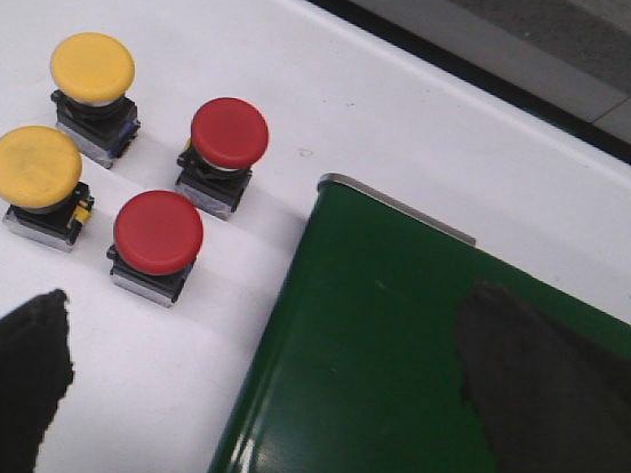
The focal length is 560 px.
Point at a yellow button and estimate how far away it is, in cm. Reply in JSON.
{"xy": [34, 161], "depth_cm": 24.0}
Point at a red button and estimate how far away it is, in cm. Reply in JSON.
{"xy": [157, 230], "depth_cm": 23.9}
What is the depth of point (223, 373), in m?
0.294
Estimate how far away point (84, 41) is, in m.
0.267
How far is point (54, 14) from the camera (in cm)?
35.6
